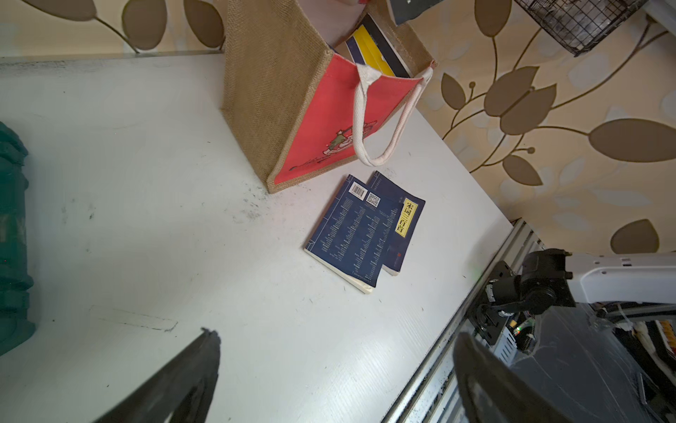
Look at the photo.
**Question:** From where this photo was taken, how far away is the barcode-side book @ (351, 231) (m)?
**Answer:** about 0.423m

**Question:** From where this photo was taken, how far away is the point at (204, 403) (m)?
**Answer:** about 0.083m

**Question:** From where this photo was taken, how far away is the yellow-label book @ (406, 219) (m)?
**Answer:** about 0.486m

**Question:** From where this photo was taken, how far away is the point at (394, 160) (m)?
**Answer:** about 0.583m

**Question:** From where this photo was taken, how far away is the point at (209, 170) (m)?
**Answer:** about 0.394m

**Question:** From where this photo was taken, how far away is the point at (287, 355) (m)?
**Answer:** about 0.316m

